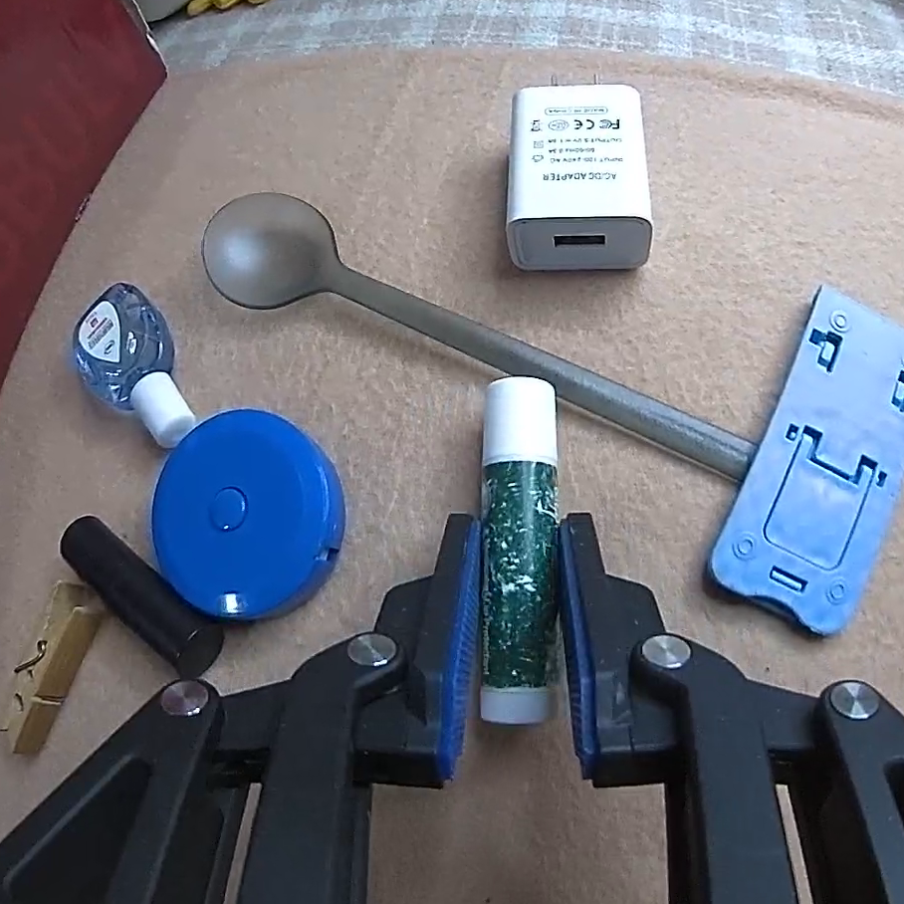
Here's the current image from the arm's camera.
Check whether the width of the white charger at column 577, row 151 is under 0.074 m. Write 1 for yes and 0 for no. 1
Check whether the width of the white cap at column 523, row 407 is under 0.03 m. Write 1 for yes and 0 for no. 1
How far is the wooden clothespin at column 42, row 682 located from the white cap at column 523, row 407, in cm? 15.5
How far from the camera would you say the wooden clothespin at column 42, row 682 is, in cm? 11.6
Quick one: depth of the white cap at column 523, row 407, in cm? 12.8
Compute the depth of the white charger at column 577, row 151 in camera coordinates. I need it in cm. 14.5
